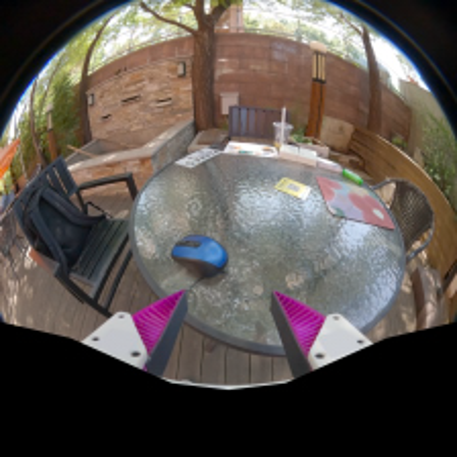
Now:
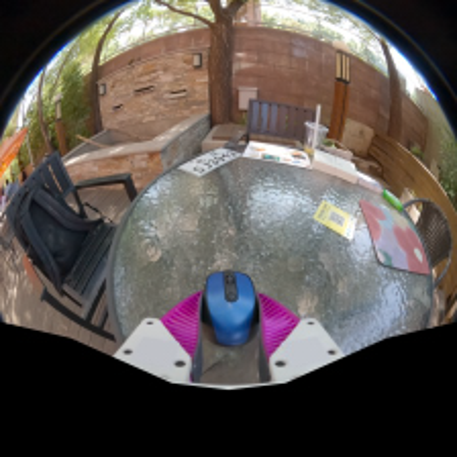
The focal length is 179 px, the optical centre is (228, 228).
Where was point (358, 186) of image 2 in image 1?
[319, 169]
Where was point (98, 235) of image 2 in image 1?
[102, 229]
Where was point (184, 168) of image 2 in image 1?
[177, 163]
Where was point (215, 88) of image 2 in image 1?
[198, 96]
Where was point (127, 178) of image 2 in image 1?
[129, 176]
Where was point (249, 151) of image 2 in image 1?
[228, 149]
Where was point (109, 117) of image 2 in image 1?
[97, 127]
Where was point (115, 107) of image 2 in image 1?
[103, 117]
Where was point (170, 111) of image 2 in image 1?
[156, 119]
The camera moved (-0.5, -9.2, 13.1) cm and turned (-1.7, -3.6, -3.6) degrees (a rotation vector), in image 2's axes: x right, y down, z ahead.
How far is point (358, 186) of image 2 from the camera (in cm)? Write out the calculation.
Same point in image 1: (319, 169)
Lens distortion: too large to triangulate
Depth ≈ 41.5 cm
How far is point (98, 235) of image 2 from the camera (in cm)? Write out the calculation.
Same point in image 1: (102, 229)
Lens distortion: too large to triangulate
Depth ≈ 66.6 cm
